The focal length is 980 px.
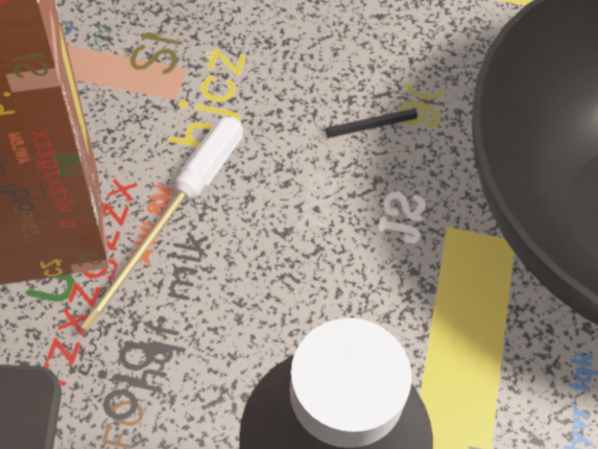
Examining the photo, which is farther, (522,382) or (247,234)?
(247,234)

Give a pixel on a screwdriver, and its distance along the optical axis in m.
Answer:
(185, 189), 0.454 m

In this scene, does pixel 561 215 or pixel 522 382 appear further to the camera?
pixel 561 215

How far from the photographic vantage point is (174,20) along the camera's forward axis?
20.45 inches

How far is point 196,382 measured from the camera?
418mm

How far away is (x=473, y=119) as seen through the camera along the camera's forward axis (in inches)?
16.13

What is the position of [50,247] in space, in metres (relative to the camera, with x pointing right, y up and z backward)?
(-0.106, -0.010, -0.418)

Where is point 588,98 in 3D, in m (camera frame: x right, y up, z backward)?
(0.143, 0.062, -0.486)

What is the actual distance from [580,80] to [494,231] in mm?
90

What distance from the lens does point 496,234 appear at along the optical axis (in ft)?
1.514

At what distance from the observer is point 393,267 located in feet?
1.477

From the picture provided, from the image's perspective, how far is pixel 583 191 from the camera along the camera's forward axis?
47.1cm

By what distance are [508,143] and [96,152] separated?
0.197m

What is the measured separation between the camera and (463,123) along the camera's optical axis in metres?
0.493

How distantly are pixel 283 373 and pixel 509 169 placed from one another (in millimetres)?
212

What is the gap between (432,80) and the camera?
0.506 meters

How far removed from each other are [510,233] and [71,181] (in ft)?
0.570
